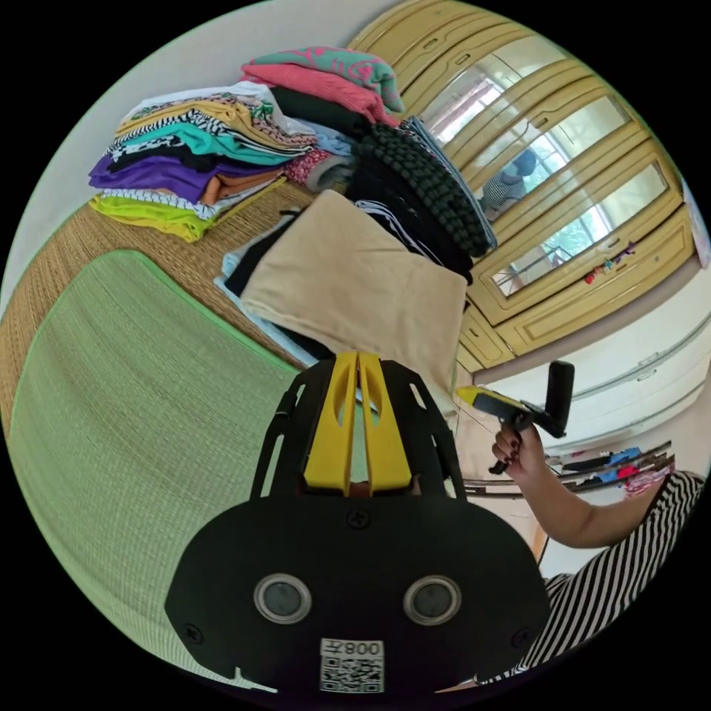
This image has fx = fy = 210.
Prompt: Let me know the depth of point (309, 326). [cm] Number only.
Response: 26.4

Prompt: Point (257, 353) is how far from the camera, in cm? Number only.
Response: 30.7

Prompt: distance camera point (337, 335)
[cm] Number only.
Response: 28.7

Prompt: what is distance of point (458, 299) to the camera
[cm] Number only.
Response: 46.6

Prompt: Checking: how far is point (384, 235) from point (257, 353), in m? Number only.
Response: 0.334

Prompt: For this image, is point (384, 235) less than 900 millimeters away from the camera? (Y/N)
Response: Y

